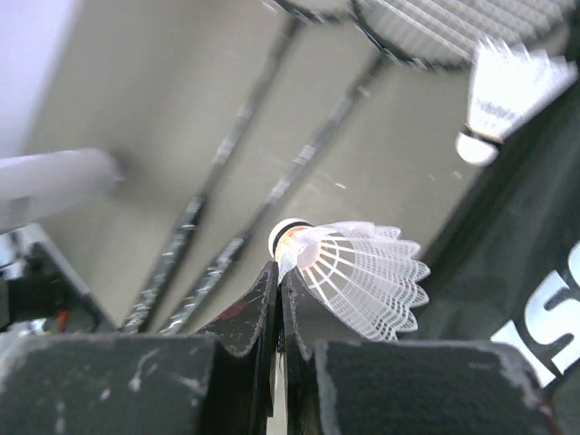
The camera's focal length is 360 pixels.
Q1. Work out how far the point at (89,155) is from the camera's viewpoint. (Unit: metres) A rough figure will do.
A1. 0.45 metres

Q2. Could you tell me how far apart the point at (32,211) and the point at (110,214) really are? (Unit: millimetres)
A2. 124 millimetres

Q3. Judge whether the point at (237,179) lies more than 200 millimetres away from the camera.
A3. yes

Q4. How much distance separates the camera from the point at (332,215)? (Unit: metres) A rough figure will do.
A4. 0.33 metres

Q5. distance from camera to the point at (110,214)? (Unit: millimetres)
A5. 486 millimetres

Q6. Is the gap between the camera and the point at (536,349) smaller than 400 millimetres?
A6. yes

